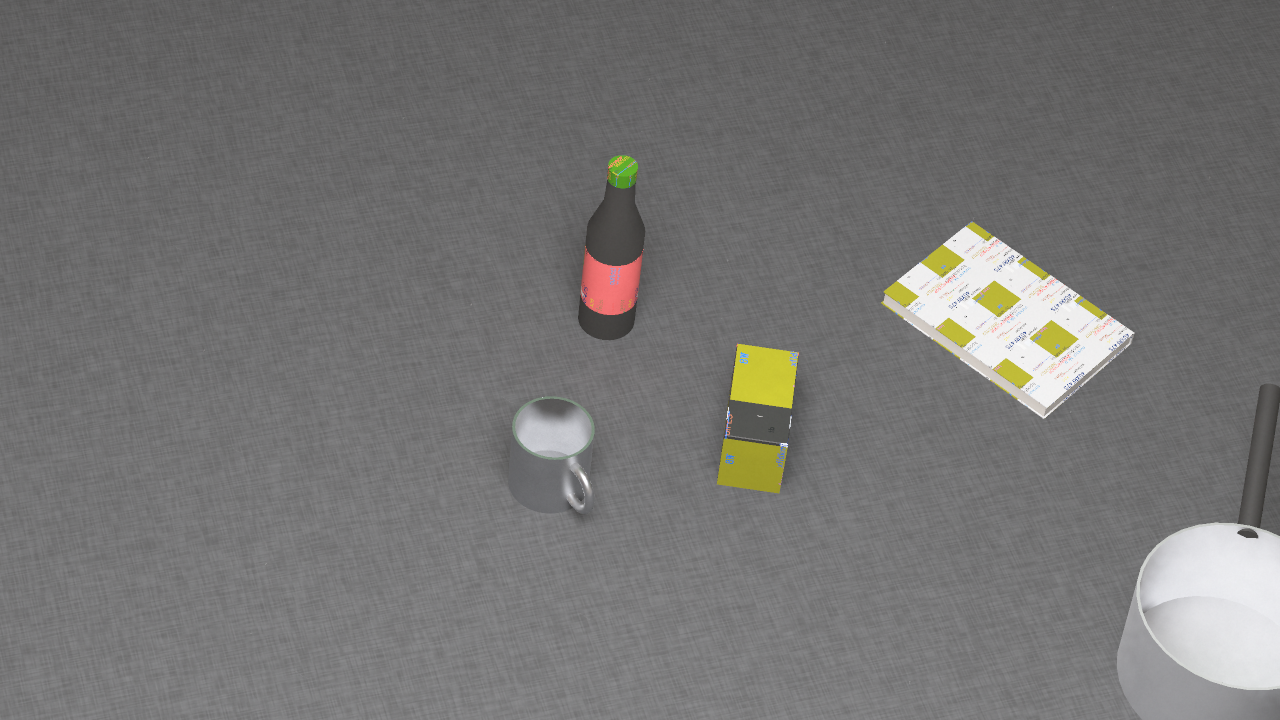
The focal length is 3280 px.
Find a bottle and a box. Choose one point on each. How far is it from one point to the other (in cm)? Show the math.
Bottle: at (613, 257), depth ~ 335.7 cm
Box: at (758, 418), depth ~ 329.5 cm
Offset across the image ~ 21.9 cm
Depth offset = 335.7 - 329.5 = 6.2 cm
Total distance = sqrt(offset across the image**2 + depth offset**2) = sqrt(21.9**2 + 6.2**2) = 22.8 cm
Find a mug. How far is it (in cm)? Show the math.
Pixel: (552, 456)
Opposite edges: (551, 396), (551, 512)
Apparent size = 512 - 396 = 116 px
Actual size ~ 11.6 cm
Distance from the camera = focal length * actual size / apparent size = 3280 * 11.6 / 116 = 328.0 cm
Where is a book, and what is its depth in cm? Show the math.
Pixel: (1007, 319)
Opposite edges: (924, 259), (1091, 377)
Apparent size = sqrt((1091 - 924)**2 + (377 - 259)**2) = 204 px
Actual size ~ 22.8 cm
Distance from the camera = focal length * actual size / apparent size = 3280 * 22.8 / 204 = 366.6 cm
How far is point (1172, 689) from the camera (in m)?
3.12
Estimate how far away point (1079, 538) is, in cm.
332.8
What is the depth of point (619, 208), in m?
3.32
